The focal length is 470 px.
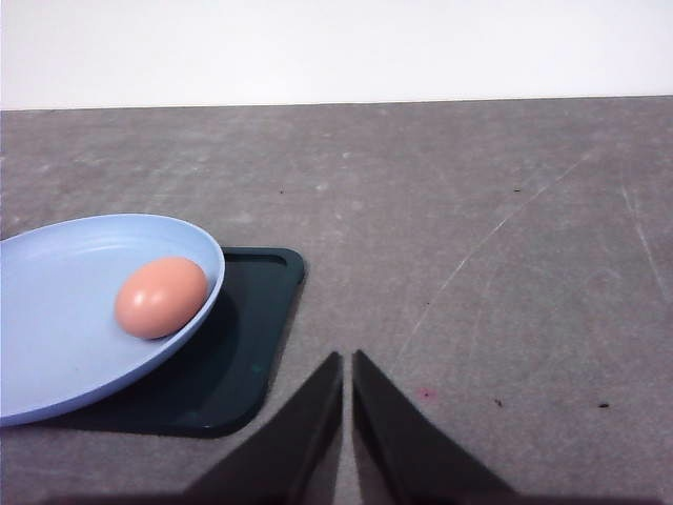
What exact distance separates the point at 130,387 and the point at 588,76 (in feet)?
2.20

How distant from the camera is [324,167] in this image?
20.44 inches

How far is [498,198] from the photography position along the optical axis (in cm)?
44.1

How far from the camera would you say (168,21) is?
2.175ft

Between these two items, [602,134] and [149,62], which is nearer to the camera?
[602,134]

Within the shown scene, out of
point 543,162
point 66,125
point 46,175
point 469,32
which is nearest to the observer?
point 543,162

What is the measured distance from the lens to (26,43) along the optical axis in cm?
69.7

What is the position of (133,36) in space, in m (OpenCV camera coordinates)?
(-0.301, -0.305, 0.678)

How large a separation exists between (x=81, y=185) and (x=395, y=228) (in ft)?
1.13

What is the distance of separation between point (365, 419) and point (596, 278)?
302mm

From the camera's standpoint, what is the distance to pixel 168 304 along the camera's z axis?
0.904 ft

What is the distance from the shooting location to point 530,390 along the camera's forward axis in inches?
10.15

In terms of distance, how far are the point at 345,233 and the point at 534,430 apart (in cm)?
21.8

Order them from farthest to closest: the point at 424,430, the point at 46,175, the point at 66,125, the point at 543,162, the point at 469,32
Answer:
the point at 66,125 → the point at 469,32 → the point at 46,175 → the point at 543,162 → the point at 424,430

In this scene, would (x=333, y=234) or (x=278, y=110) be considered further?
(x=278, y=110)

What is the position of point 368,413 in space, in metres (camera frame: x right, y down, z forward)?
(0.004, 0.030, 0.088)

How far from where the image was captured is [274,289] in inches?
13.22

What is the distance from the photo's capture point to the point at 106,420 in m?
0.25

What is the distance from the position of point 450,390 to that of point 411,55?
0.53m

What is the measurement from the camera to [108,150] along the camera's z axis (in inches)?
23.29

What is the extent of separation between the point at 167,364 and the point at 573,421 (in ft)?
0.73

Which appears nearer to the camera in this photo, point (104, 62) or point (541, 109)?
point (541, 109)

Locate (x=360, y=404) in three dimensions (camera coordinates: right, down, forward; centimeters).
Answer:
(0.3, 3.1, 9.6)
